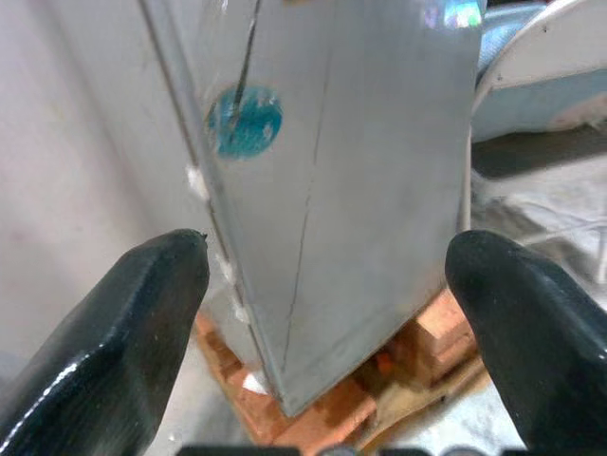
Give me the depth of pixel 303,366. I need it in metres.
Along the camera's viewing axis, pixel 303,366 is 0.588 metres out.
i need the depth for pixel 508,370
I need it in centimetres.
Measured from the camera, pixel 508,370 is 7.7 centimetres away.
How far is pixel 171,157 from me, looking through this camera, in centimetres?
Pixel 171,157 has a depth from the camera of 41.9 centimetres.
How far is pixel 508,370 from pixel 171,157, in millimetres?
Between pixel 508,370 and pixel 171,157, the distance is 404 millimetres.
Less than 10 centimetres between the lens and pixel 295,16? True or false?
False
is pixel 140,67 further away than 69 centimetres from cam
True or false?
False
